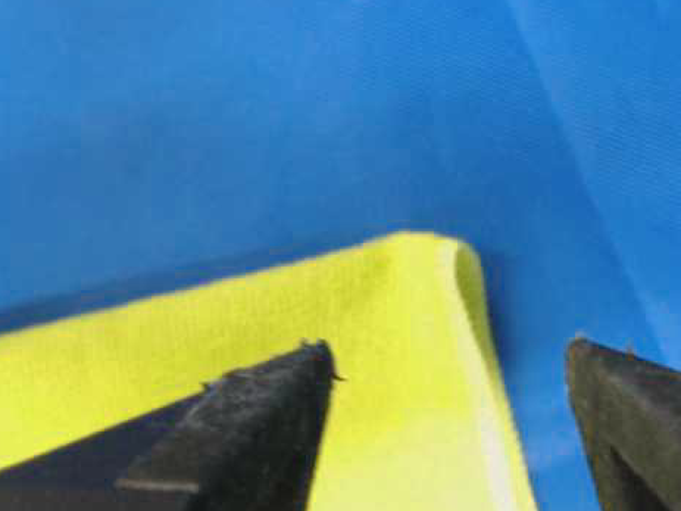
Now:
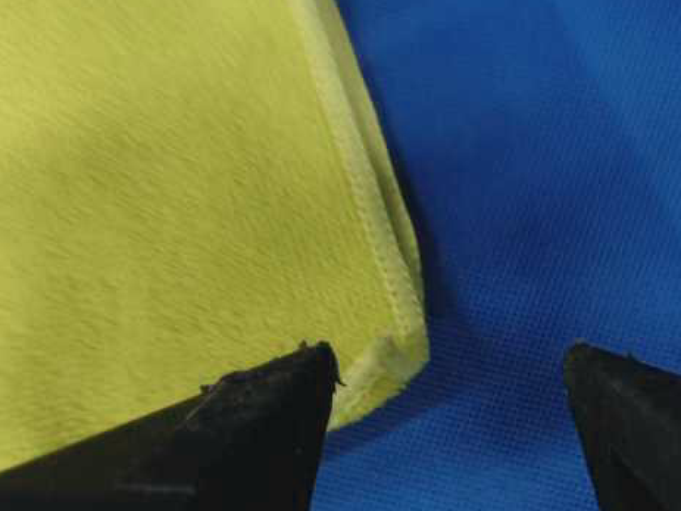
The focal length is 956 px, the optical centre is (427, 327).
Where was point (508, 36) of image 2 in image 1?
hidden
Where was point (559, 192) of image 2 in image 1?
out of view
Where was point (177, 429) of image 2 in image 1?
on the gripper
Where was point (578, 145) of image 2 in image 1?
out of view
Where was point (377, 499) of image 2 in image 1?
out of view
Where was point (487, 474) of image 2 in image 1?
out of view
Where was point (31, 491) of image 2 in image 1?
on the gripper
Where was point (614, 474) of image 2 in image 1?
on the gripper
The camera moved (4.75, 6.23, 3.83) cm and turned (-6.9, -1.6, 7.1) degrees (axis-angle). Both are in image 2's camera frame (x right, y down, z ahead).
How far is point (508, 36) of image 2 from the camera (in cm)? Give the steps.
In image 1: hidden, so can't triangulate
Depth ~ 22.1 cm
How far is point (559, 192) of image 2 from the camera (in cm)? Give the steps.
In image 1: out of view, so can't triangulate
Depth ~ 21.8 cm
